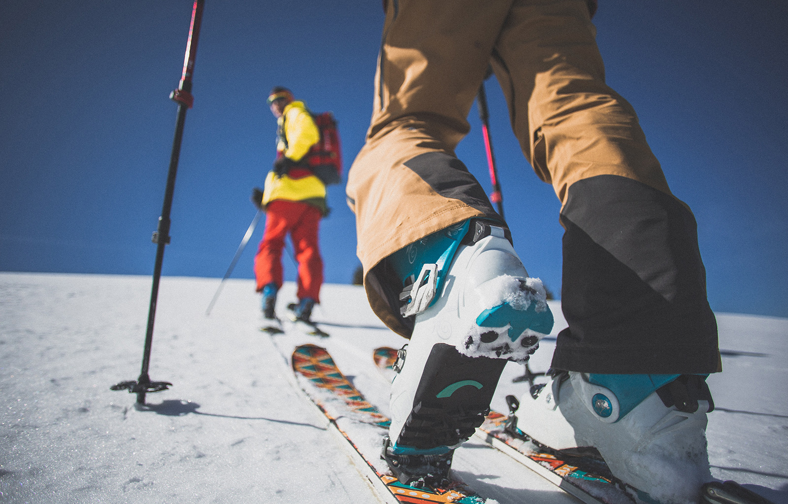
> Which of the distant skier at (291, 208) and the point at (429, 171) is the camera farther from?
My answer is the distant skier at (291, 208).
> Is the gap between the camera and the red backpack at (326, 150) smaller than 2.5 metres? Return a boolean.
False
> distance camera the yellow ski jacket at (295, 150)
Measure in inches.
117.8 inches.
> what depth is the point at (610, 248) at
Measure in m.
Depth: 0.992 metres.
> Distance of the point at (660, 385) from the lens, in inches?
Depth: 37.8 inches.
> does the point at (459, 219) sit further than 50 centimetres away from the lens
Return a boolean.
True
